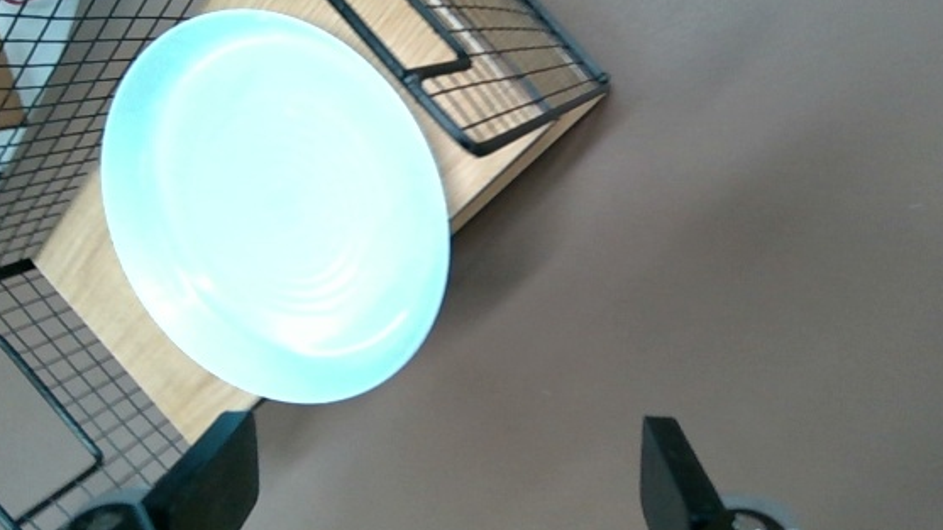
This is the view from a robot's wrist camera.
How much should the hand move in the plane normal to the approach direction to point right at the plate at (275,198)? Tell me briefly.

Go 95mm to the left and 39mm up.

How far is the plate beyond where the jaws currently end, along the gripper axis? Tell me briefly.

About 158mm.

